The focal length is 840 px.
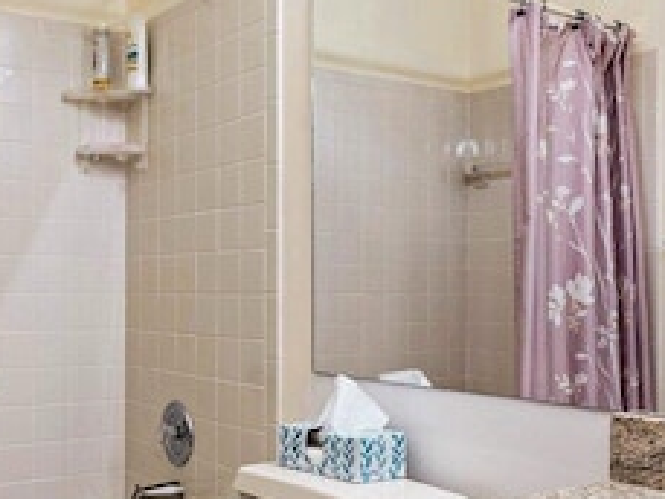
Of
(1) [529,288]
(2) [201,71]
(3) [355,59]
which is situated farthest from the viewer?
(2) [201,71]

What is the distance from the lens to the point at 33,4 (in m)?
2.46

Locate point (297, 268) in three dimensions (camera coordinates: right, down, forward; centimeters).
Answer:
(-9, 5, 196)

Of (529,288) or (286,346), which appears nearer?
(529,288)

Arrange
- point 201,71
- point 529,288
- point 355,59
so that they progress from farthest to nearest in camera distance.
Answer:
1. point 201,71
2. point 355,59
3. point 529,288

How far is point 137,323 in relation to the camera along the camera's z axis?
2.52 m

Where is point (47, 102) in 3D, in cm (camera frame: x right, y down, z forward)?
(-86, -43, 248)

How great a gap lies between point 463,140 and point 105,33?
1338 millimetres

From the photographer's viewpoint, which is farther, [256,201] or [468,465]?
[256,201]

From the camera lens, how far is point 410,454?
1632mm

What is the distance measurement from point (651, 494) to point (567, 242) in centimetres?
43

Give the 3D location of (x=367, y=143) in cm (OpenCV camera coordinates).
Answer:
(6, -22, 181)

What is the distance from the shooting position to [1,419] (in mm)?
2319

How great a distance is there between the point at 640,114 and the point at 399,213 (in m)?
0.54

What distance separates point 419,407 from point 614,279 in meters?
0.47

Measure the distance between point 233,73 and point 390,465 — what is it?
3.56 ft

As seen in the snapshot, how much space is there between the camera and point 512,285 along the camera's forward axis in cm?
149

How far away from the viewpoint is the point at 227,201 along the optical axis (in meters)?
2.15

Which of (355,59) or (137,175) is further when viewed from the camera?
(137,175)

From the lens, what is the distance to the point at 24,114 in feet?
7.98

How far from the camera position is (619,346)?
1.31 meters

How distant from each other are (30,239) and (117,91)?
50 cm

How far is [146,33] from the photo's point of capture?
2474 mm
